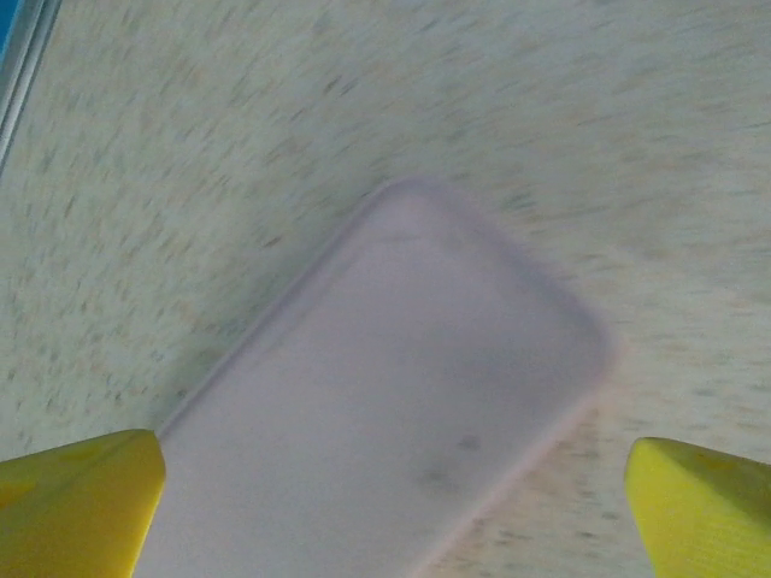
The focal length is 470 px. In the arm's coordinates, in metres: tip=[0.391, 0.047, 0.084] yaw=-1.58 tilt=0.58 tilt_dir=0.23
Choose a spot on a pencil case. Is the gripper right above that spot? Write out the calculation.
Pencil case: at (398, 399)
Where the gripper would land: (424, 405)
Gap right in the picture: about -0.009 m
Gap up in the picture: about 0.002 m
Picture right, in the arm's axes = (cos(yaw), sin(yaw)) = (cos(-1.58), sin(-1.58)) = (-0.009, -1.000)
Picture up, in the arm's axes = (-sin(yaw), cos(yaw)) = (1.000, -0.009)
Move = gap right * picture right + gap up * picture up = -0.009 * (-0.009, -1.000) + 0.002 * (1.000, -0.009) = (0.002, 0.009) m
Goal = tip + move = (0.391, 0.047) + (0.002, 0.009) = (0.393, 0.056) m
Distance to move = sqrt(0.002^2 + 0.009^2) = 0.009 m
Lined up (within 0.02 m)? 0.009 < 0.02, so yes
